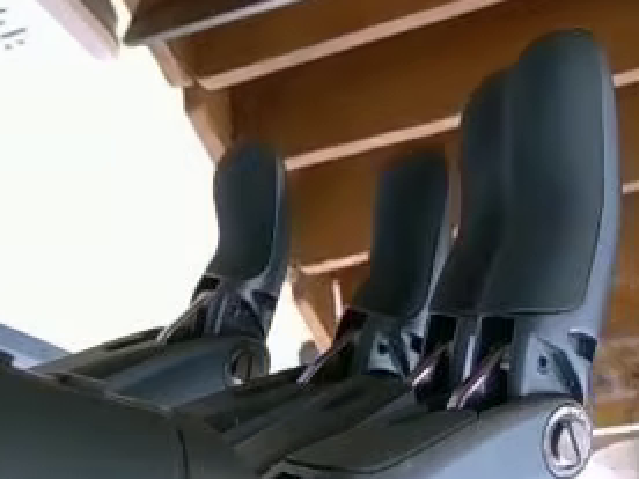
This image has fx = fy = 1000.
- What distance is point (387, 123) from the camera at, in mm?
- about 188 millimeters
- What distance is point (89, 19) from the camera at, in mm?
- about 259 millimeters
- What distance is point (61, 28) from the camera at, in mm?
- about 255 millimeters
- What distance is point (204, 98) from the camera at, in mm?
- about 184 millimeters
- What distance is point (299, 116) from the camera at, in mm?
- about 196 millimeters
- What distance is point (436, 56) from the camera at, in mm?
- about 191 millimeters
